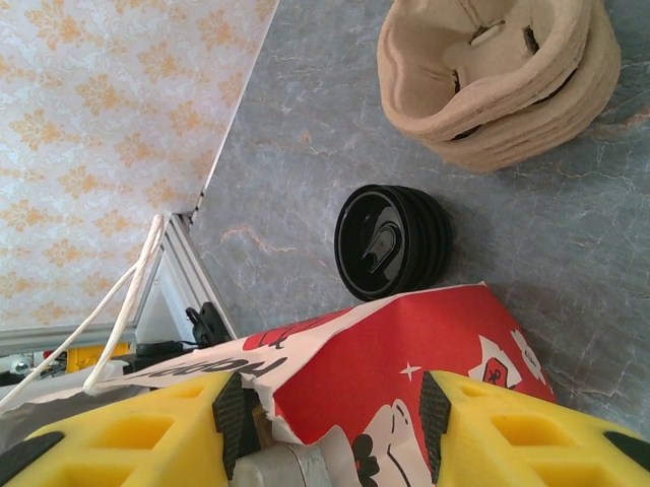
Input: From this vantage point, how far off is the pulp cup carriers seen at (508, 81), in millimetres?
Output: 175 millimetres
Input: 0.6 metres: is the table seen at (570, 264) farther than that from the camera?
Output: no
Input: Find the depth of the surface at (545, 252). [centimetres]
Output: 26.9 centimetres
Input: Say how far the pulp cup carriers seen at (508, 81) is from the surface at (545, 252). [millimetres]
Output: 140 millimetres
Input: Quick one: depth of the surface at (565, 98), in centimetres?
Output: 18.9 centimetres
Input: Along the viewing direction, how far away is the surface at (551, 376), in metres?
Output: 0.262 metres
